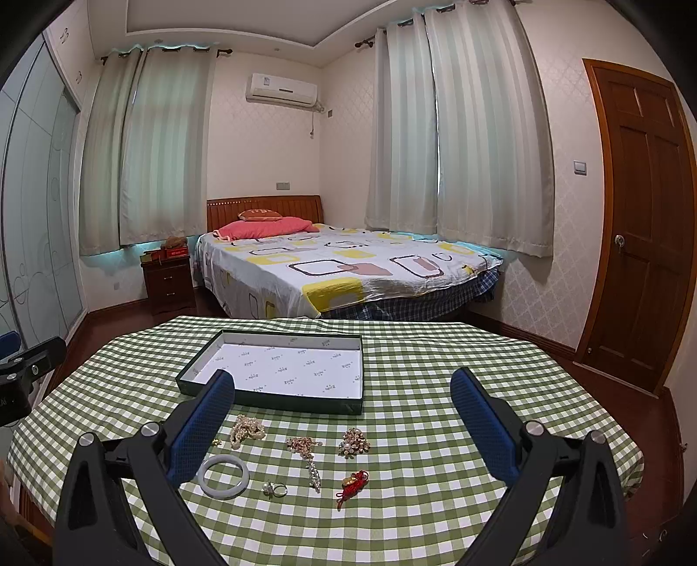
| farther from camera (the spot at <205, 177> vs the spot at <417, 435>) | the spot at <205, 177> |
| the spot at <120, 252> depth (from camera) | 1.85 metres |
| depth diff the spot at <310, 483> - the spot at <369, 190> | -2.06 metres |
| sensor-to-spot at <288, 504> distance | 0.23 metres |
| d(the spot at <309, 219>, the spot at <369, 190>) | 0.94 metres |
